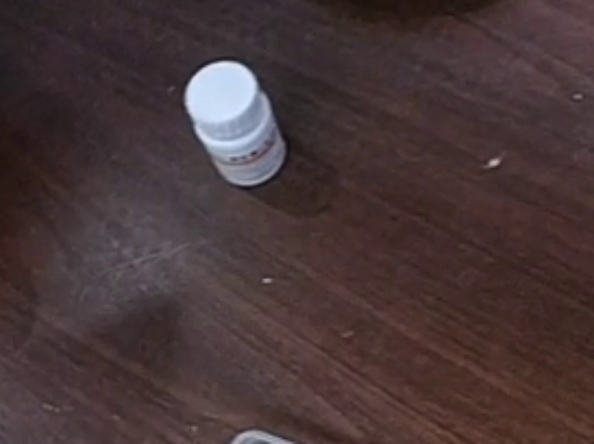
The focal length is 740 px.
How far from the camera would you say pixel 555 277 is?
30.1 centimetres

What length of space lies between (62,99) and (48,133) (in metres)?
0.021

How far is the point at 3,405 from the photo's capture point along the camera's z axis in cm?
31.7

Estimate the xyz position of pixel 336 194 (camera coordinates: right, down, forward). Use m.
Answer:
(0.017, -0.012, 0.331)

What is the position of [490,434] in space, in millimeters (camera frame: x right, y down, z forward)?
(77, 86, 283)

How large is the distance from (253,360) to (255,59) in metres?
0.149

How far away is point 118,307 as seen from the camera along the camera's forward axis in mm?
327

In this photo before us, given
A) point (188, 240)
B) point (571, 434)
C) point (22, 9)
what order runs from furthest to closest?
point (22, 9) > point (188, 240) > point (571, 434)

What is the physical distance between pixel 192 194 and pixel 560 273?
0.554ft

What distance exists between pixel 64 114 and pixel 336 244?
160 mm

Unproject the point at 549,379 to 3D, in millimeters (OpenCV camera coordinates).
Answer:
(102, 66, 287)

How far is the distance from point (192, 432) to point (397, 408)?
0.085 m

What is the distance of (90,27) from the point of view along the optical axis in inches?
15.30

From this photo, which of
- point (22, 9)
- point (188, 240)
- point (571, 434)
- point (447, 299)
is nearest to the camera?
point (571, 434)

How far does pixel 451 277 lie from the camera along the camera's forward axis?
0.309 metres

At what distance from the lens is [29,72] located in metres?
0.384

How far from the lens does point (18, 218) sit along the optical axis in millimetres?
352

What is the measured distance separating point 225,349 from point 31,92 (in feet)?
0.590

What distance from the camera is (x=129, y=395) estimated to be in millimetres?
312

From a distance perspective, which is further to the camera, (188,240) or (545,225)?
(188,240)

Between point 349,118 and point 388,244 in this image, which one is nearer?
point 388,244

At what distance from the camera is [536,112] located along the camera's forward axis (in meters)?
0.329
